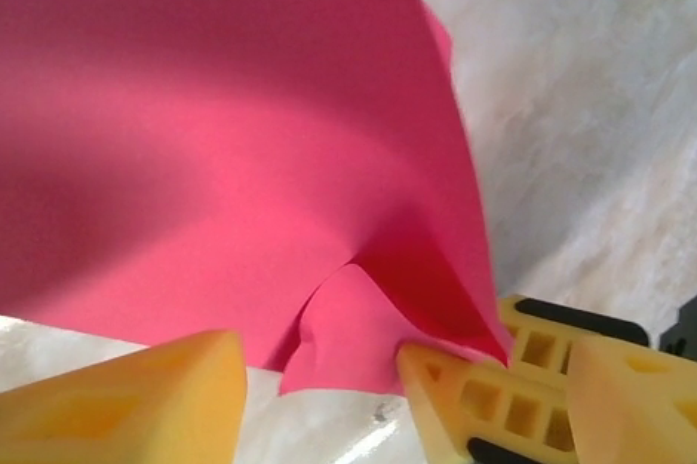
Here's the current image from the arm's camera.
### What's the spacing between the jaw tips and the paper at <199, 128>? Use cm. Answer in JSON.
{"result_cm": 5.6}

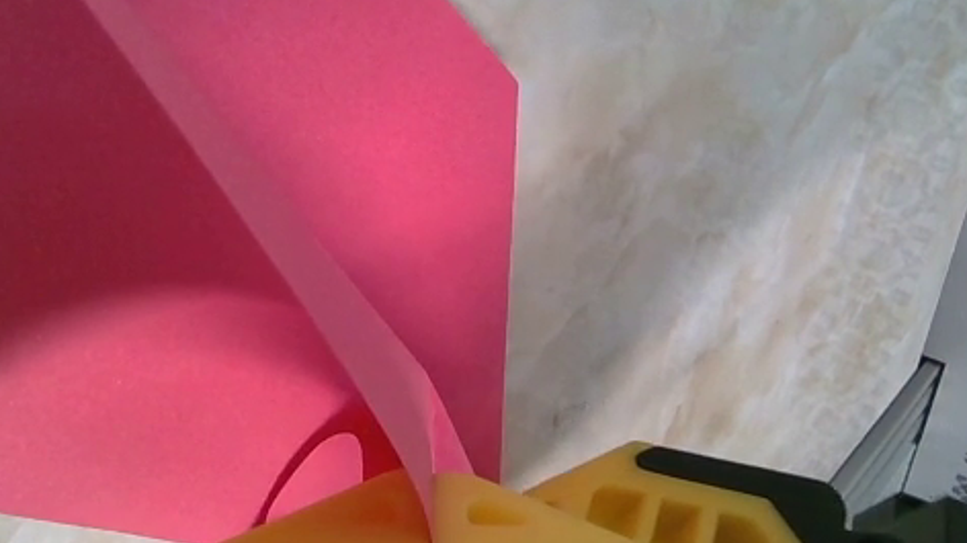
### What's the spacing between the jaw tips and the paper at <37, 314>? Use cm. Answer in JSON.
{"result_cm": 5.3}

